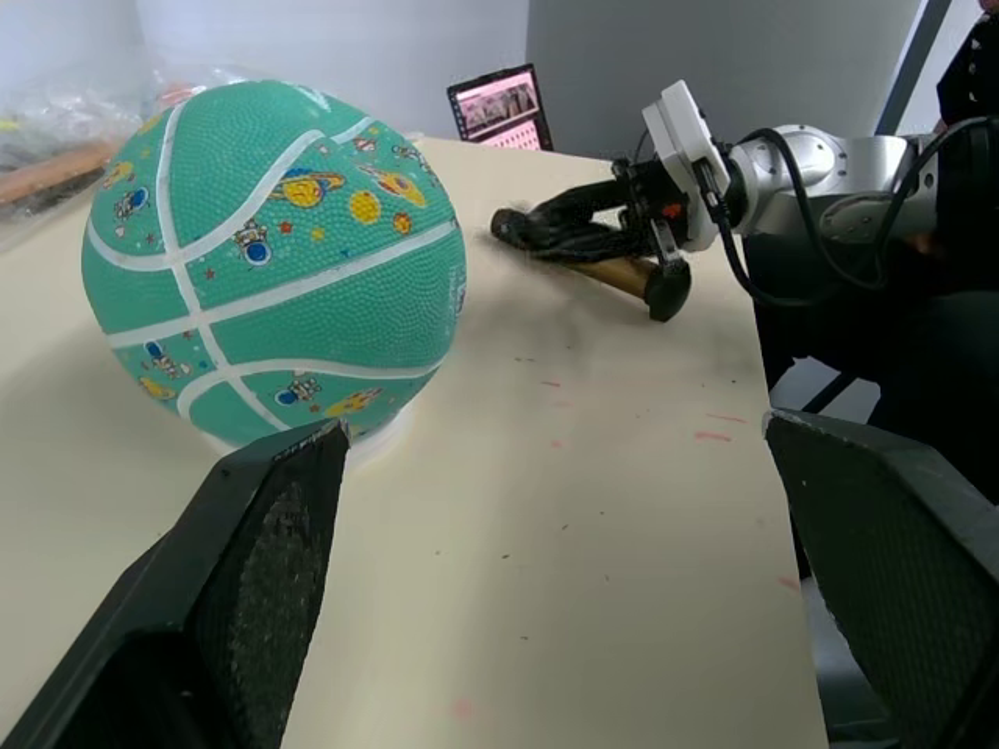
Find the true width of the teal rubber ball.
approx. 15.6 centimetres
Guess how far the teal rubber ball is from the lens.
approx. 21.8 centimetres
